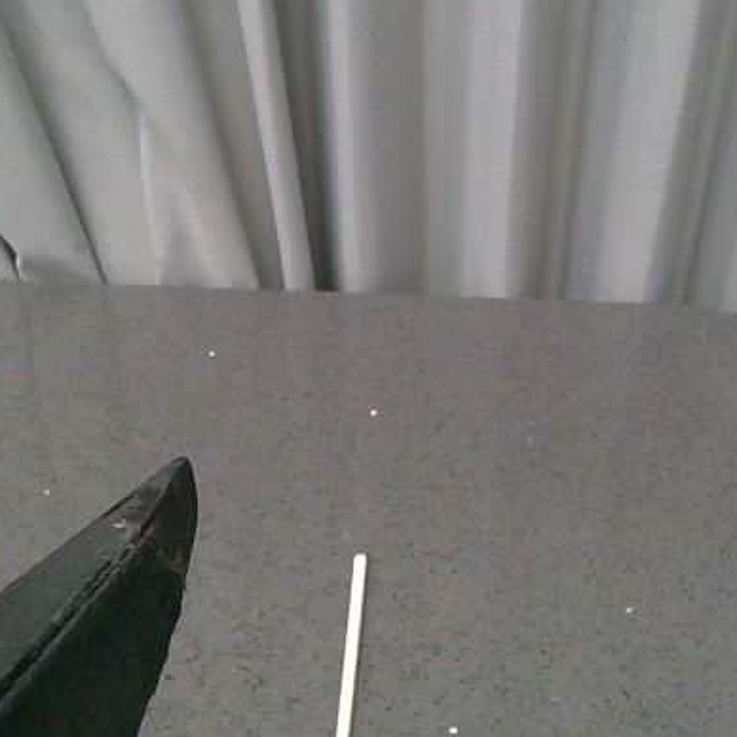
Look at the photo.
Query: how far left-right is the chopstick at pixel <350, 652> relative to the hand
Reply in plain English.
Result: Best guess: 5.0 cm to the left.
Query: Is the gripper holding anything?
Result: Nothing that can be seen
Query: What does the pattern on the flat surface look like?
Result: Grey with small dark speckles
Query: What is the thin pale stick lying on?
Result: It is lying on the grey speckled surface.
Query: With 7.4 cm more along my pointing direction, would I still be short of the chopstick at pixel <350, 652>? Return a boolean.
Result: true
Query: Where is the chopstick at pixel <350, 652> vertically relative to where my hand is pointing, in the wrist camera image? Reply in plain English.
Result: Go 28.1 cm down.
